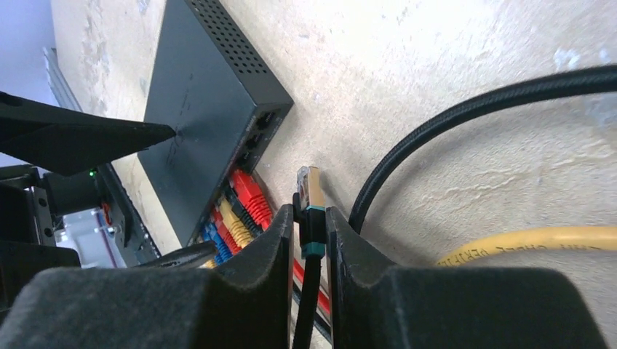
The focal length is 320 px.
Identify whichever of the point at (199, 120) and the point at (274, 267) lies farther from the camera.
point at (199, 120)
Find the depth of the point at (546, 24). Use cm.
8.8
Need depth of the point at (546, 143) from the camera. Use cm.
9.4
Give the depth of the point at (6, 141) relative to the camera. Use cm.
15.4
How far off is the point at (236, 122) from whoever took this picture? Use cm.
15.9
From where this photo was taken, how far away is the point at (346, 106)? Use cm.
14.1
